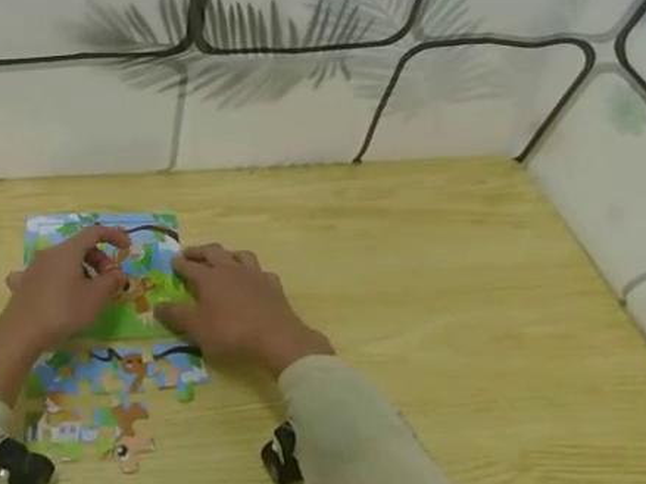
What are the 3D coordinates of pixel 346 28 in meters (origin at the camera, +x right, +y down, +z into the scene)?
(0.022, -0.200, 0.605)

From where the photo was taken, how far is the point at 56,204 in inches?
26.08

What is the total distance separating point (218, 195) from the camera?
72.1 centimetres

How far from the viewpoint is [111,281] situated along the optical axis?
0.548 meters

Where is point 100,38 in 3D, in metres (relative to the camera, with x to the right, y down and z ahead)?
(-0.174, -0.181, 0.533)

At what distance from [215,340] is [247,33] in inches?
10.87

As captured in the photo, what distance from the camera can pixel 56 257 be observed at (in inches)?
20.87

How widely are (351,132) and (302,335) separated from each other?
278 mm

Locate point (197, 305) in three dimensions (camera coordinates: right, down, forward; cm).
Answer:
(-9.9, 5.7, 57.5)

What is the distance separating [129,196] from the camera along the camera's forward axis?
0.693 metres

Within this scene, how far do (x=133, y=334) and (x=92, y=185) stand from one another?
7.46 inches

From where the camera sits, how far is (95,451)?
53.7 cm

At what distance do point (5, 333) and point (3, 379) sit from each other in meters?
0.032

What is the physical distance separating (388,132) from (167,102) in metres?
0.250

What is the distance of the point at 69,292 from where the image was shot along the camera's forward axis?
50.7cm

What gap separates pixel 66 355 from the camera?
57.7 centimetres

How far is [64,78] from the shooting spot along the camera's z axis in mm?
560
